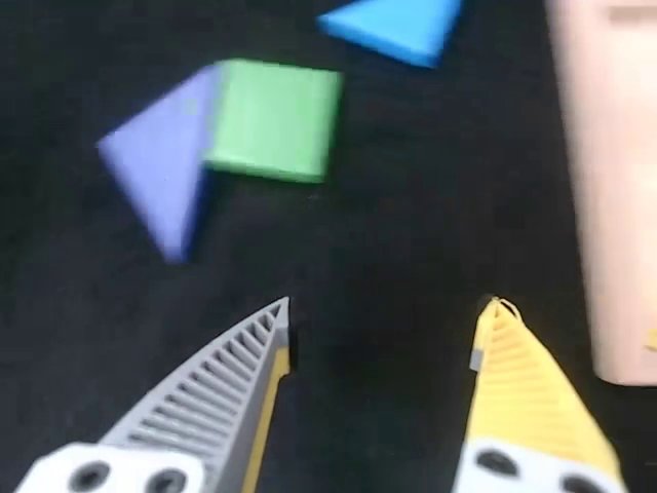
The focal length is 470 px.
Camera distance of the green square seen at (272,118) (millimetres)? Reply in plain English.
The green square seen at (272,118) has a depth from the camera of 152 mm.
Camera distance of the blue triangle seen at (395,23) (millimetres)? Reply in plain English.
The blue triangle seen at (395,23) has a depth from the camera of 155 mm.
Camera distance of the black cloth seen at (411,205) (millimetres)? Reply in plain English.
The black cloth seen at (411,205) has a depth from the camera of 155 mm.
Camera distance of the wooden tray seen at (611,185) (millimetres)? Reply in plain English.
The wooden tray seen at (611,185) has a depth from the camera of 148 mm.
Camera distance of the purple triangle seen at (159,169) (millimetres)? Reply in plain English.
The purple triangle seen at (159,169) has a depth from the camera of 157 mm.
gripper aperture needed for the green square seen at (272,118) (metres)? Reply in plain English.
A gripper closing on the green square seen at (272,118) needs an opening of about 0.039 m.
